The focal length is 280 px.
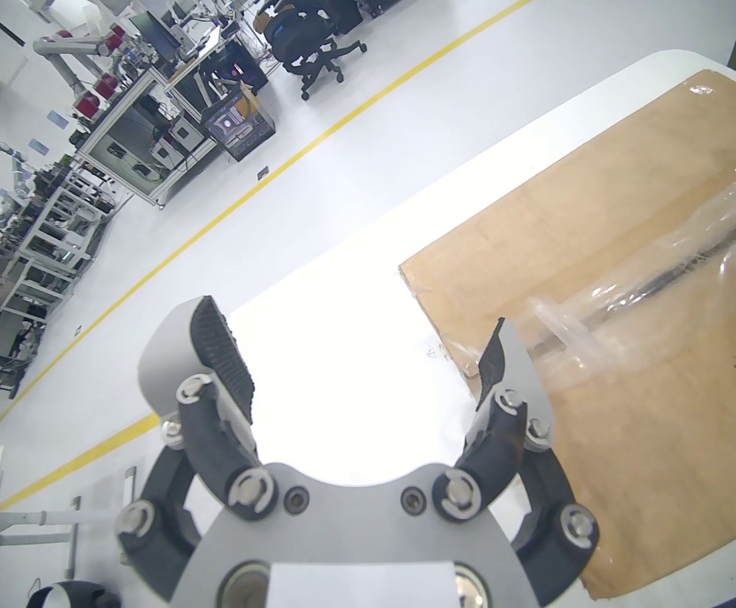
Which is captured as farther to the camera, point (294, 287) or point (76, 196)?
point (76, 196)

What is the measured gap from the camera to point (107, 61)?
2.580 m

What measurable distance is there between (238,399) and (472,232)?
0.216m

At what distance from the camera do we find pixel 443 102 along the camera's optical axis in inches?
60.62

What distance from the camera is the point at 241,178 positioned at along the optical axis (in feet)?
7.691

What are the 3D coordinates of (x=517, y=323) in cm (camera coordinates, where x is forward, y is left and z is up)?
(18.7, -11.0, -1.2)

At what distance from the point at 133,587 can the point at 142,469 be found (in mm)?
545

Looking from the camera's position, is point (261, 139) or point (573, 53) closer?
point (573, 53)

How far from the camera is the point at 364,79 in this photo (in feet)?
6.875

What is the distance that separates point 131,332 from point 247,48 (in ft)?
11.374

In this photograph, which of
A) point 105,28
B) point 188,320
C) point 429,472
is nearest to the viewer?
point 429,472

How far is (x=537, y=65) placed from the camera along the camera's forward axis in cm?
131.9

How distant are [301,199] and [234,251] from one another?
1.967ft

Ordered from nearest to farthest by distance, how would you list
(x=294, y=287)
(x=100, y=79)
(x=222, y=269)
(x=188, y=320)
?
(x=188, y=320)
(x=294, y=287)
(x=222, y=269)
(x=100, y=79)

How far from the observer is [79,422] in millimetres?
2001

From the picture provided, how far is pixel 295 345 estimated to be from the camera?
49.2 centimetres

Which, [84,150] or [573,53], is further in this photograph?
[84,150]

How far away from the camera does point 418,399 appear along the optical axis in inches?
13.97

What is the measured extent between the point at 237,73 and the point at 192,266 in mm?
2676

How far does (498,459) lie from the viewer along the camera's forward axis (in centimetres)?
6.8

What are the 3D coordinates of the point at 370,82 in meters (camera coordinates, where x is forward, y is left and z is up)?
(2.032, -0.092, 1.718)

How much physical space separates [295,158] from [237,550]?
2367 mm

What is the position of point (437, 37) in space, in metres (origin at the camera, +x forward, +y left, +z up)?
(1.879, -0.582, 1.965)
